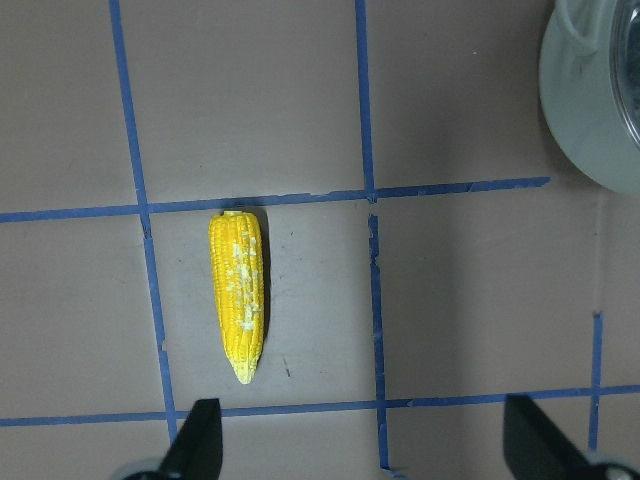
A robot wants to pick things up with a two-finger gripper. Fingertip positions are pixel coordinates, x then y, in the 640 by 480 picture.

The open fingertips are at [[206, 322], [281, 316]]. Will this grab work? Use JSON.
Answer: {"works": true}

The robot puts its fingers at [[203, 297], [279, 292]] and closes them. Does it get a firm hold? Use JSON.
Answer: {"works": true}

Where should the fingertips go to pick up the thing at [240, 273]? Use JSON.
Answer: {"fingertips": [[208, 300], [274, 298]]}

